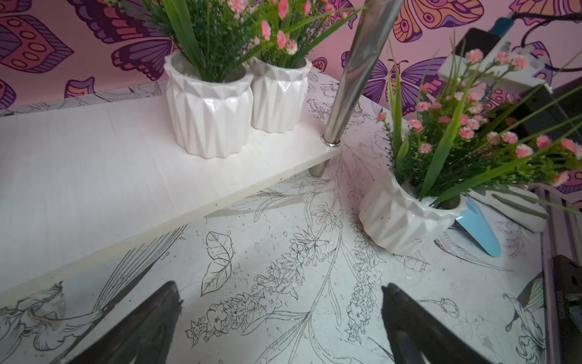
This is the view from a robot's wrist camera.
**Question:** Alignment to the metal leg at (379,17), two components please: lateral and vertical. I need it in centimeters.
**Answer:** 9.6 centimetres right / 12.9 centimetres up

**Question:** From the fingertips, how far forward (along the gripper axis) is the blue scoop at (471,220) (centimeters)?
**Answer:** about 19.0 centimetres

**Question:** The blue scoop at (471,220): left or right of the hand?
**Answer:** right

**Question:** How far forward until the jaws are level with the white pot at (211,109) (centimeters)?
**Answer:** about 13.8 centimetres

